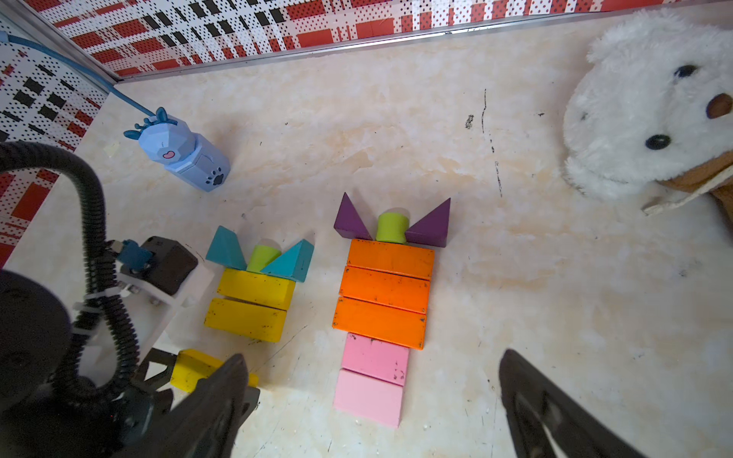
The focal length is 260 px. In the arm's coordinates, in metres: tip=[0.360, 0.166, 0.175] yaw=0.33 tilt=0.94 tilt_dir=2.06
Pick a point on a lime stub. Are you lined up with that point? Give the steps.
Lime stub: at (262, 257)
Spot straight below the gripper: (405, 366)
Gap right in the picture ≈ -0.160 m
Gap up in the picture ≈ 0.104 m
Picture right, in the arm's axes = (cos(yaw), sin(yaw)) = (cos(0.33), sin(0.33)) = (0.946, 0.324)
Picture up, in the arm's axes = (-sin(yaw), cos(yaw)) = (-0.324, 0.946)
Move = gap right · picture right + gap up · picture up = -0.160 · (0.946, 0.324) + 0.104 · (-0.324, 0.946) = (-0.185, 0.047) m
New position = tip + move = (0.360, 0.166) + (-0.185, 0.047) = (0.175, 0.213) m
Length of the move = √((-0.185)² + 0.047²) = 0.191 m
Lined up (within 0.02 m)? 0.191 ≥ 0.02, so no
